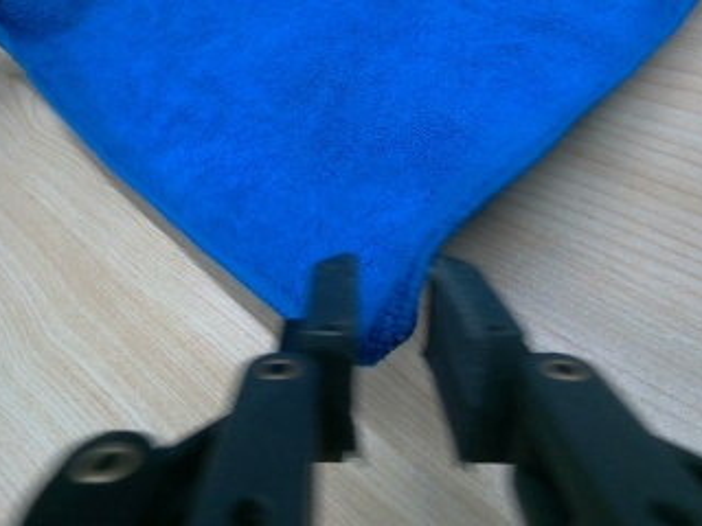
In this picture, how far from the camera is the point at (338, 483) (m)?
Roughly 0.13 m.
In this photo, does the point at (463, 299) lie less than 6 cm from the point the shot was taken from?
nope
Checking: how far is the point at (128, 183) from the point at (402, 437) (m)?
My estimate is 0.15 m.
